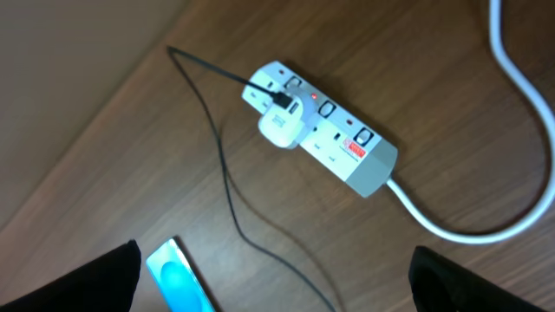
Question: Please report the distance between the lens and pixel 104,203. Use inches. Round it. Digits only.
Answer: 19

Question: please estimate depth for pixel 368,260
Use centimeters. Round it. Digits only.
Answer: 33

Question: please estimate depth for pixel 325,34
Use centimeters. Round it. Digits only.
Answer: 37

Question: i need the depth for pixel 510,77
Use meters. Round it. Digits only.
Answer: 0.29

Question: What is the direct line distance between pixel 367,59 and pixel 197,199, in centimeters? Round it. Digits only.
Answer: 30

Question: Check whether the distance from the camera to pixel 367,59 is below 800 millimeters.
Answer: Yes

